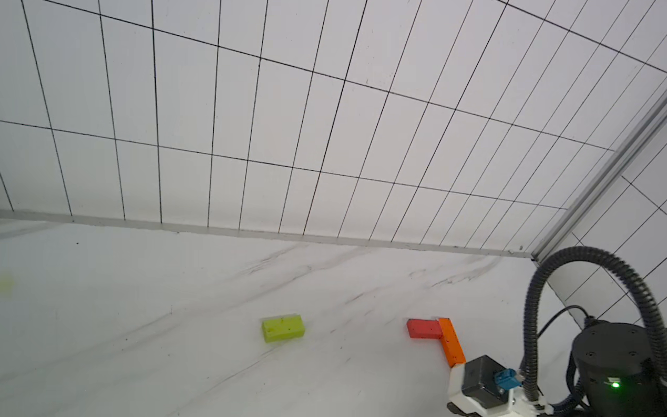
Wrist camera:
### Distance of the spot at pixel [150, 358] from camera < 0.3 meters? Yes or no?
no

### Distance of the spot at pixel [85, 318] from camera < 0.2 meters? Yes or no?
no

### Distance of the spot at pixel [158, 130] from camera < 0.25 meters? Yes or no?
no

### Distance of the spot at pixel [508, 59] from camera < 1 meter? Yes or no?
yes

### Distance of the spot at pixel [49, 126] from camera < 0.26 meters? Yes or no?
no

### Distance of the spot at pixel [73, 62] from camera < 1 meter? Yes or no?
yes

